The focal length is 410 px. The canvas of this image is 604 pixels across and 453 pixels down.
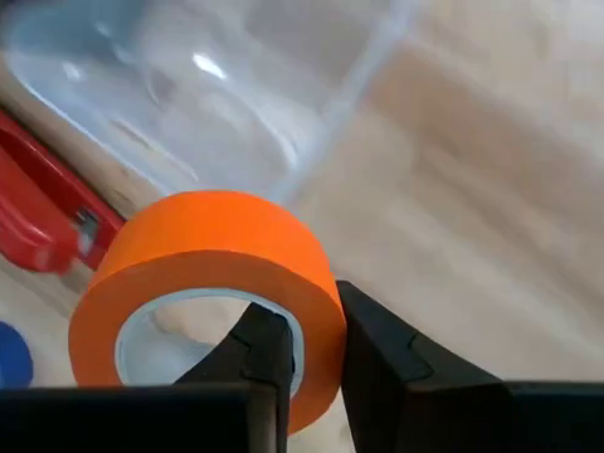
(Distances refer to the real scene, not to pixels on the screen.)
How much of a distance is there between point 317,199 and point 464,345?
11.1cm

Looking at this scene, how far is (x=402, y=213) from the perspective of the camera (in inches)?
8.61

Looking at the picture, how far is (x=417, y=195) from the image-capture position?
0.21 m

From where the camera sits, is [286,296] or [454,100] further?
[454,100]

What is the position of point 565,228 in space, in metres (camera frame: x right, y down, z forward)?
(0.127, 0.001, 0.203)

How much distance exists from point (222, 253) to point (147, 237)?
20mm

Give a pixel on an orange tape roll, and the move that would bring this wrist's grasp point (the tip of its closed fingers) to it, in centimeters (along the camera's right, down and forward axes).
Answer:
(203,257), offset (-2.2, -1.3, -3.4)

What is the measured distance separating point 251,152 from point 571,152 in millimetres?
160

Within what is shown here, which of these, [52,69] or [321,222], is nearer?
[321,222]

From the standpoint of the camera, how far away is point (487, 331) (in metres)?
0.22

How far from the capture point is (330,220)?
0.747ft

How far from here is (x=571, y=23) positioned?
0.623 ft

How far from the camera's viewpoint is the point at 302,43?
217 millimetres

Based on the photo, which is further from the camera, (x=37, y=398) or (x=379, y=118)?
(x=379, y=118)

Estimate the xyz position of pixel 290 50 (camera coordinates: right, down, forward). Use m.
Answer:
(-0.007, -0.095, 0.219)

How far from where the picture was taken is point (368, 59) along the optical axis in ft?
0.69

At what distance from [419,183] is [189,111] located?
137mm

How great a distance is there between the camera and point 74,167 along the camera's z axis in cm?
26.1
